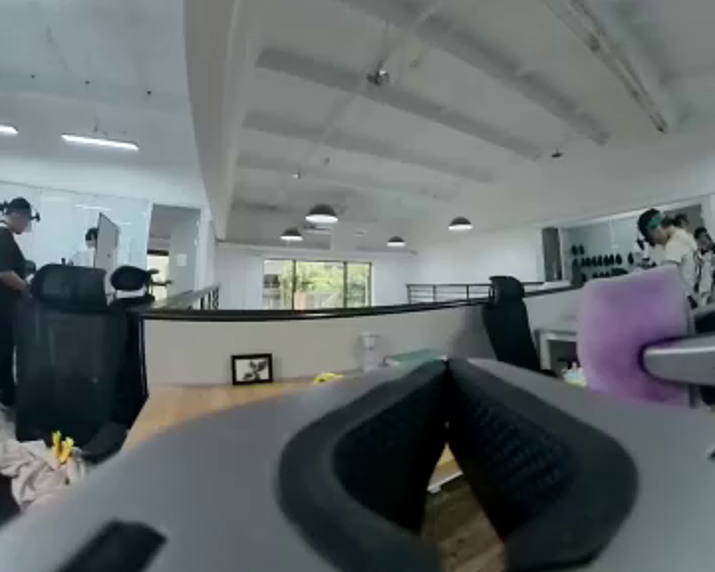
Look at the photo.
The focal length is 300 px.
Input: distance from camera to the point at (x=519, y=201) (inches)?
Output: 198.4
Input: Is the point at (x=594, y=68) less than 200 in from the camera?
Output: yes
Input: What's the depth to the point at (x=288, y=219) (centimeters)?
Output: 652.8
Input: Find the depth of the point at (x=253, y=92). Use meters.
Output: 3.534
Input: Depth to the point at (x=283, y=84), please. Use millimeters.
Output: 3362
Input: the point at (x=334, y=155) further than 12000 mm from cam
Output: no
